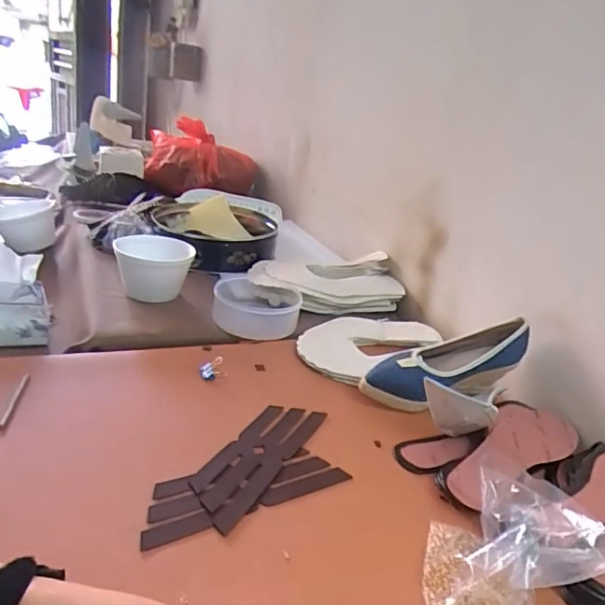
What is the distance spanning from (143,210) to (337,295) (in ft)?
1.541

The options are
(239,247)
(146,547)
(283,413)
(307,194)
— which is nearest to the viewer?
(146,547)

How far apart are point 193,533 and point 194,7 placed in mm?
2097

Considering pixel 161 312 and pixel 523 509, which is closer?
pixel 523 509

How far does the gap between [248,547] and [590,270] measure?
530 mm

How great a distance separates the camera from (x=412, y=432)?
0.637 m

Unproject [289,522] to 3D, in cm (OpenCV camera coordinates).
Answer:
(-1.2, 20.8, 49.1)

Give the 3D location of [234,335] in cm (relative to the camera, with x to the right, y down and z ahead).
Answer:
(-10.1, 5.0, 77.7)

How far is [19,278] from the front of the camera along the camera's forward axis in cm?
75.7

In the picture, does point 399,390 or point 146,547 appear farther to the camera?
point 399,390

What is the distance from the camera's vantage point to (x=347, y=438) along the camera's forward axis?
0.614 metres

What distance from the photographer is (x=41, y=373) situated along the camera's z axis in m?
0.633

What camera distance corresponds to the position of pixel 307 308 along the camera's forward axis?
0.882 metres

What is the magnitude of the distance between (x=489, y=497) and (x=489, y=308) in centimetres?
38.1

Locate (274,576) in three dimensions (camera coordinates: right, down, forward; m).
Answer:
(-0.024, 0.232, 0.439)

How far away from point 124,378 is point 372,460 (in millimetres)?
323

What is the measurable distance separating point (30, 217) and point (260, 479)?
0.777 metres

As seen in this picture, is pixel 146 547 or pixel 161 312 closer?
pixel 146 547

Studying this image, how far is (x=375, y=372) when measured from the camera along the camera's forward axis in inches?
26.30

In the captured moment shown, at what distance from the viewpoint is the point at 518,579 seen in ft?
1.303

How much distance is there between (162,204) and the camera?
1.081 meters

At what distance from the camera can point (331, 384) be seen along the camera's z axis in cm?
71.5

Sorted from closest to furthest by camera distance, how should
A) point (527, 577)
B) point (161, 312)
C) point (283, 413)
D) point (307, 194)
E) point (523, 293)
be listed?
point (527, 577), point (283, 413), point (523, 293), point (161, 312), point (307, 194)
